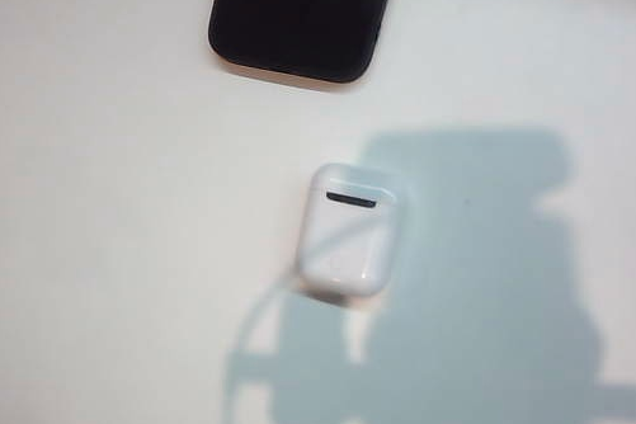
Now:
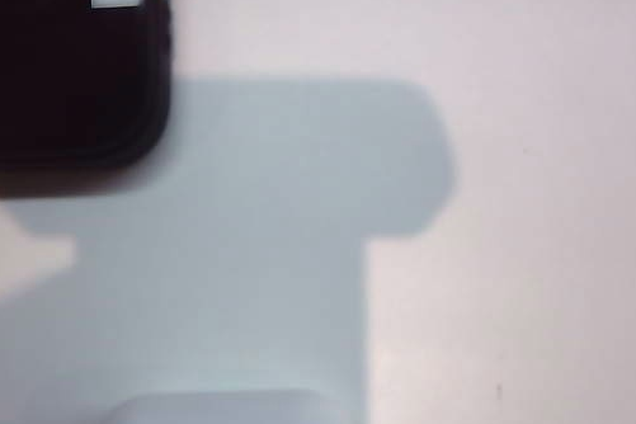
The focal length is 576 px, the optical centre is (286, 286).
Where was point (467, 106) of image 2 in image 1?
[495, 84]
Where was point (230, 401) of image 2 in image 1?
[367, 171]
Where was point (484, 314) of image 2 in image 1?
[476, 169]
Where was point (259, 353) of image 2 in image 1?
[383, 165]
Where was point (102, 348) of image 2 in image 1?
[325, 150]
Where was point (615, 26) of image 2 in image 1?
[566, 63]
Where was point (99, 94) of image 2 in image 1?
[354, 52]
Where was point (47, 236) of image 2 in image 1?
[317, 103]
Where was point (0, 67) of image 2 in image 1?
[322, 36]
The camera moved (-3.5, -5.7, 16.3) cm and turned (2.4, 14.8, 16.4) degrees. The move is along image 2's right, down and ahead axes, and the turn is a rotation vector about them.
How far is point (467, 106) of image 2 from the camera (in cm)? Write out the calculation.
In image 1: (495, 84)
Lens distortion: small
Without the rotation = (495, 84) rotated by (-2.4, -14.8, -16.4) degrees = (281, 92)
Parallax in x = 281 - 467 = -186 px
Pixels from centre = 281 - 286 = -5 px
Depth = (focal length × move right - pixels from centre × move ahead) / parallax = (576 × (-3.5) - (-5) × 16.3) / (-186) = (-2016 - (-81.5)) / (-186) = -1934.5 / (-186) = 10.4 cm
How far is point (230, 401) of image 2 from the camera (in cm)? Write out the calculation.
In image 1: (367, 171)
Lens distortion: small
Without the rotation = (367, 171) rotated by (-2.4, -14.8, -16.4) degrees = (187, 198)
Parallax in y = 198 - 401 = -203 px
Pixels from centre = 198 - 286 = -88 px
Depth = (focal length × move down - pixels from centre × move ahead) / parallax = (576 × (-5.7) - (-88) × 16.3) / (-203) = (-3283.2 - (-1434.4)) / (-203) = -1848.8 / (-203) = 9.1 cm
